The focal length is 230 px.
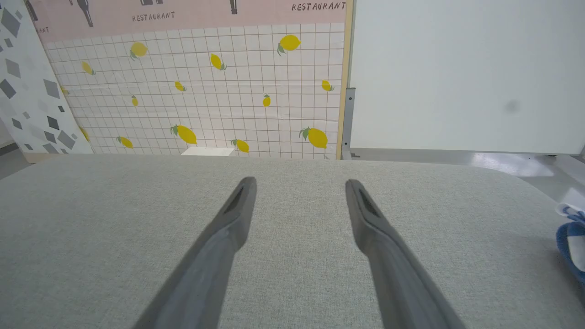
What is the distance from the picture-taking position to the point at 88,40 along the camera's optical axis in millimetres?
860

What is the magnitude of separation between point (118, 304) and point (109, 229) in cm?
11.8

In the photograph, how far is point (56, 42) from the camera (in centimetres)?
87.7

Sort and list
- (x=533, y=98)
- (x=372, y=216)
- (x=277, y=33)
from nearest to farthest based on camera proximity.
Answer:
(x=372, y=216) → (x=277, y=33) → (x=533, y=98)

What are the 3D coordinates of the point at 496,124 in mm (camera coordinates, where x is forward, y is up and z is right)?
(976, 173, 898)

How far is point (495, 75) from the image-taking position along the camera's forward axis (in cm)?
88.7

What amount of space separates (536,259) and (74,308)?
1.543 ft

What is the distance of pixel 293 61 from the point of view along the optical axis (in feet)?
2.650

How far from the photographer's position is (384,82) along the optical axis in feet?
3.141

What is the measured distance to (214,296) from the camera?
6.3cm

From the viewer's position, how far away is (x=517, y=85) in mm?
892

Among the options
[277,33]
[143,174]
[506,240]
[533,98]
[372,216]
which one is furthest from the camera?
[533,98]

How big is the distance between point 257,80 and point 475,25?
84.1 cm

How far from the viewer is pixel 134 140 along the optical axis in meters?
1.073

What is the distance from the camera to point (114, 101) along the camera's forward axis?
979 millimetres

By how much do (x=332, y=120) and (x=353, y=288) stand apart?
747 millimetres

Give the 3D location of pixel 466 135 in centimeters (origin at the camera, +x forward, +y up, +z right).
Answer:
(101.9, 12.5, 79.0)

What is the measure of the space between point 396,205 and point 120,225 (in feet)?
1.200

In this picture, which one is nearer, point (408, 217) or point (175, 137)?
point (408, 217)

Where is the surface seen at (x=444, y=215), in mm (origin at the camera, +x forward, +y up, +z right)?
(291, -69, 197)

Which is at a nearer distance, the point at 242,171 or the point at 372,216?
the point at 372,216

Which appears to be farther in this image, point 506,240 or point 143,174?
point 143,174

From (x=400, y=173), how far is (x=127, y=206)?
434mm
